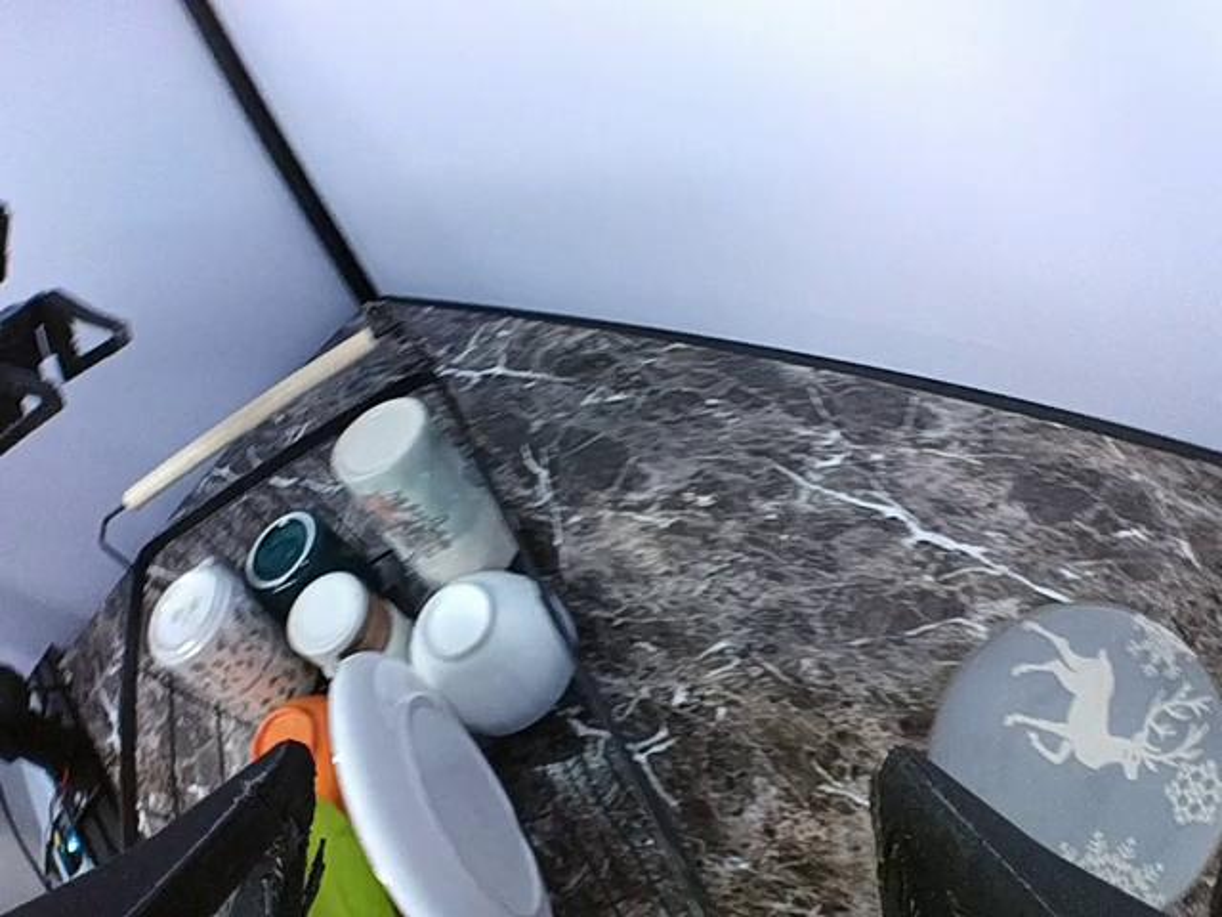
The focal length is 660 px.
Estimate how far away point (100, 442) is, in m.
0.686
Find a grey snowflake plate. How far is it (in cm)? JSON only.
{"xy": [1079, 725], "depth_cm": 30.1}
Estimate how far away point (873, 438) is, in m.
0.503
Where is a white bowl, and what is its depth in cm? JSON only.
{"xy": [489, 650], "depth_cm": 38.5}
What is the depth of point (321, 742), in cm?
38.5
